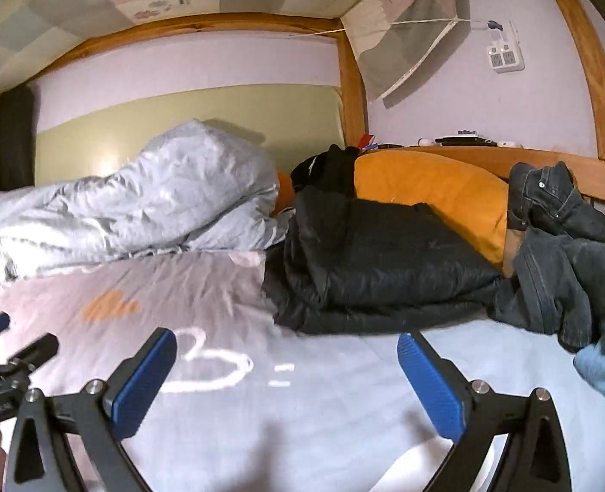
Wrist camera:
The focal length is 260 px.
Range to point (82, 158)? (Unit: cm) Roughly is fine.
I'd say 76cm.
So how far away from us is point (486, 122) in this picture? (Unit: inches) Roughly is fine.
Close to 20in.
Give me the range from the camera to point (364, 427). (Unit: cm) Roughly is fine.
I'd say 16cm.
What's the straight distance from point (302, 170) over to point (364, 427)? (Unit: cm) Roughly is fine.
85cm or so.
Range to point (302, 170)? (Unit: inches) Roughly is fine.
About 36in from the camera.
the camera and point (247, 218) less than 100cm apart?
yep
